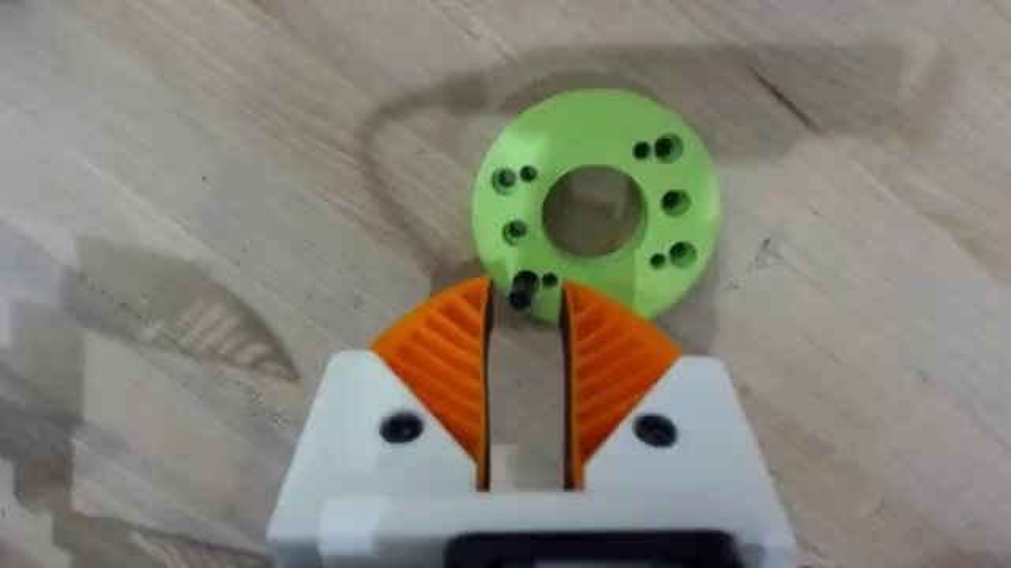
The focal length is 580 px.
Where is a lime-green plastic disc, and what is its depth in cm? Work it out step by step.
Pixel: (594, 127)
Edges: (473, 210), (719, 198)
Apparent span = √((719 − 473)² + (210 − 198)²) = 246 px
Actual span ≈ 8.7 cm
Depth = focal length × actual span / apparent span = 580 × 8.7 / 246 = 20.5 cm
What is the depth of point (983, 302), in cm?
22.6
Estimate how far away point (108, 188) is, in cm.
23.6
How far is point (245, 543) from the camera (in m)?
0.28
